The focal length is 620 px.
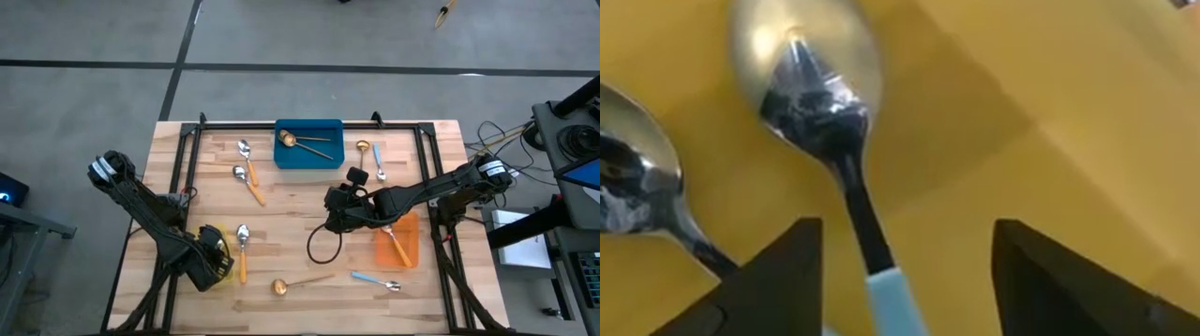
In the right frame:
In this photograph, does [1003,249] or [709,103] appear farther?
[709,103]

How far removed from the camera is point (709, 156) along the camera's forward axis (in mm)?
134

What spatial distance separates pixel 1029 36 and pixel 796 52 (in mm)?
53

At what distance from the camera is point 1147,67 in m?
0.142

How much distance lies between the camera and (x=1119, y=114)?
144 mm

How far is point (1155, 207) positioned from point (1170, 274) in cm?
1.7

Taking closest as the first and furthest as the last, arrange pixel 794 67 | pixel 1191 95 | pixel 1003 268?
pixel 1003 268 → pixel 794 67 → pixel 1191 95

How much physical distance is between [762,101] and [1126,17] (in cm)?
8.3

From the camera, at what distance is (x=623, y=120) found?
0.117 meters

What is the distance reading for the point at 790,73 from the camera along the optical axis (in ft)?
0.397

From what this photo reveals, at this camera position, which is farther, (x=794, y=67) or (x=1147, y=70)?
(x=1147, y=70)

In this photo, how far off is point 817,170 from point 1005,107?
4.5 cm

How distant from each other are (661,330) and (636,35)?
0.275 feet

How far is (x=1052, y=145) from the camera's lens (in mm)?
144

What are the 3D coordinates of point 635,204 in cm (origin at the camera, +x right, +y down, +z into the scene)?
(-5.3, 0.7, 11.9)

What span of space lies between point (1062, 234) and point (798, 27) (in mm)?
77

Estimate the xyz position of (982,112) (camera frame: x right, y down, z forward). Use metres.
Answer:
(0.018, -0.013, 0.141)

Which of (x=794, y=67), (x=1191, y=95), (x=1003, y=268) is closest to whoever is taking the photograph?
(x=1003, y=268)

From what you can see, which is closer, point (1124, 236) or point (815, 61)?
point (815, 61)

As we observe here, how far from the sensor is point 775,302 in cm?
7.2

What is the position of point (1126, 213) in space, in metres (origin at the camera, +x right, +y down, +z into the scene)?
(0.053, 0.011, 0.149)

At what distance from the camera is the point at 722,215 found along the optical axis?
5.39 inches

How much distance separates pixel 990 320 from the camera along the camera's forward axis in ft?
0.490
